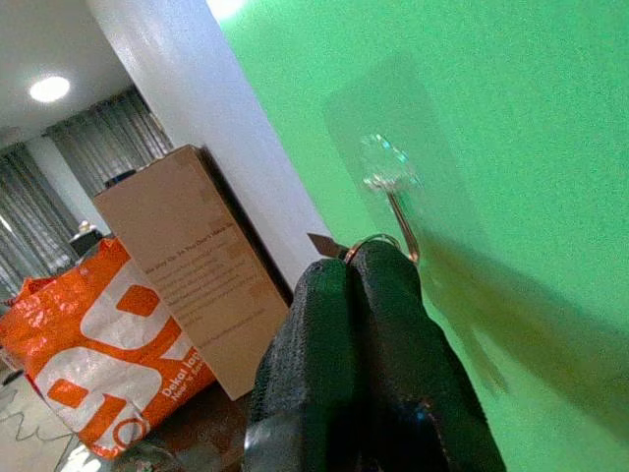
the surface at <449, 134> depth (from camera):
7.6 cm
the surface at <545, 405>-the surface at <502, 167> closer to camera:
The surface at <502, 167>
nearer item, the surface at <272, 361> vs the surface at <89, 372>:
The surface at <272, 361>
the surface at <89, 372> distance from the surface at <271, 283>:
35.0 cm
